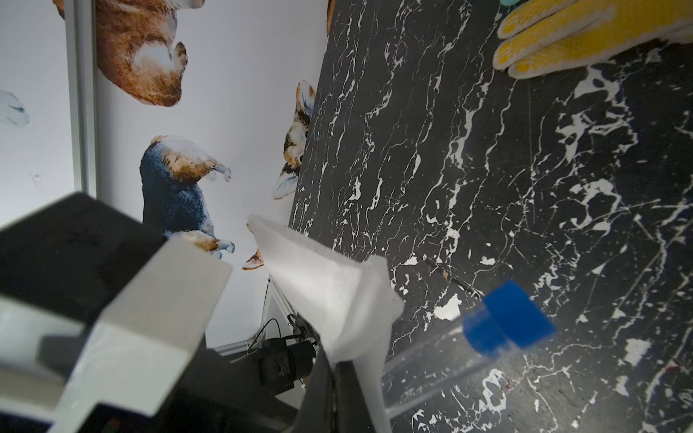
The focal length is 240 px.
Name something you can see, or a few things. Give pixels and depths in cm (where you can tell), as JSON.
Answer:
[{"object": "tube", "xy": [431, 360]}, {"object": "yellow glove", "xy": [562, 33], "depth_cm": 20.9}, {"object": "wipe", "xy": [330, 292]}]

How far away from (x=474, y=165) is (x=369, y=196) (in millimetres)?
172

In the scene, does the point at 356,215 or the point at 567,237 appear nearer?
the point at 567,237

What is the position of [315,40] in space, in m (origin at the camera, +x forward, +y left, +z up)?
(0.571, 0.050, 0.394)

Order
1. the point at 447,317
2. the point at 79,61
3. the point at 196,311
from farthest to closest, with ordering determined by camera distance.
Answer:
1. the point at 79,61
2. the point at 447,317
3. the point at 196,311

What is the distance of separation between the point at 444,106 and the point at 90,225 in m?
0.349

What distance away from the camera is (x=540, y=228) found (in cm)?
22.9

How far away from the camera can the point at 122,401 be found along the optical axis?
0.189 feet

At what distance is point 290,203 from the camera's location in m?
0.702

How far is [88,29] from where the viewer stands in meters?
0.378

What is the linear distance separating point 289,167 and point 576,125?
1.848ft

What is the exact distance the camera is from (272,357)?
0.456m

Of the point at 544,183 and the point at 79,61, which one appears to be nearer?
the point at 544,183

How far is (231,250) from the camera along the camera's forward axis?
659 millimetres

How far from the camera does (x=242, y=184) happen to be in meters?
0.606

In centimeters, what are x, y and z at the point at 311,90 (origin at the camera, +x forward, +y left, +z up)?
(61.1, 6.3, 30.4)

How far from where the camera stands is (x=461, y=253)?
287 millimetres

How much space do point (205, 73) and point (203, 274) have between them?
21.74 inches
